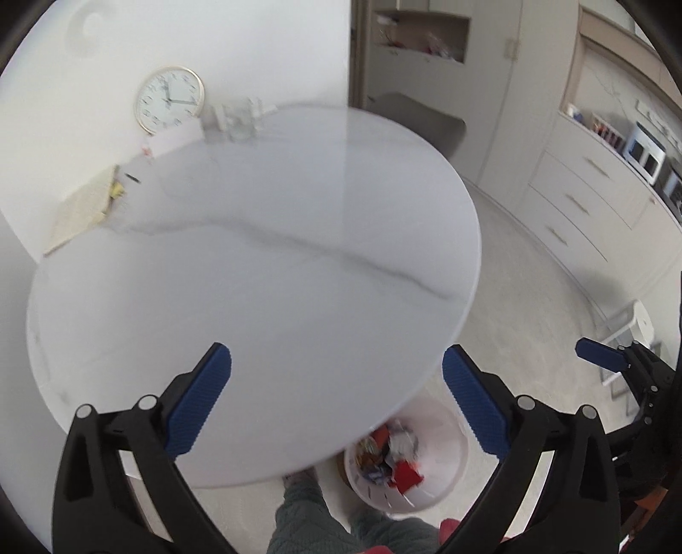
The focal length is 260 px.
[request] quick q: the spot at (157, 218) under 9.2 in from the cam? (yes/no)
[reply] No
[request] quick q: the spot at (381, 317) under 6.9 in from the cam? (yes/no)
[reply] No
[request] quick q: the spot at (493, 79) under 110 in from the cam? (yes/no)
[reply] Yes
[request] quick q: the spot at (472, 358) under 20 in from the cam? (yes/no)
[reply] No
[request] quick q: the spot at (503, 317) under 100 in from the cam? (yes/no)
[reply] Yes
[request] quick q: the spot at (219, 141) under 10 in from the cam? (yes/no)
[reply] No
